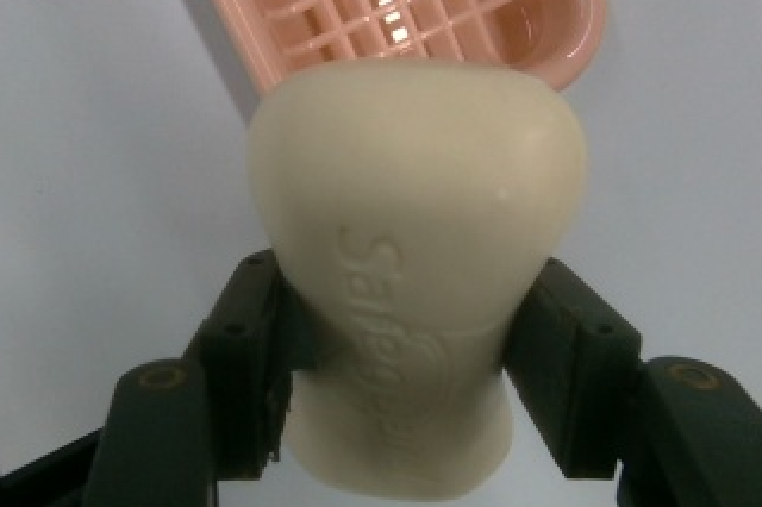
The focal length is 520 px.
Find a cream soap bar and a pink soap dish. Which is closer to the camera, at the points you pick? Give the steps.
Cream soap bar: pixel (415, 263), depth ≈ 7.6 cm
Pink soap dish: pixel (417, 13), depth ≈ 14.5 cm
Depths: 7.6 < 14.5
Closer to the camera: cream soap bar
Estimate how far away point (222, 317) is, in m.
0.076
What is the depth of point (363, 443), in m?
0.097
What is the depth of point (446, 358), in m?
0.085
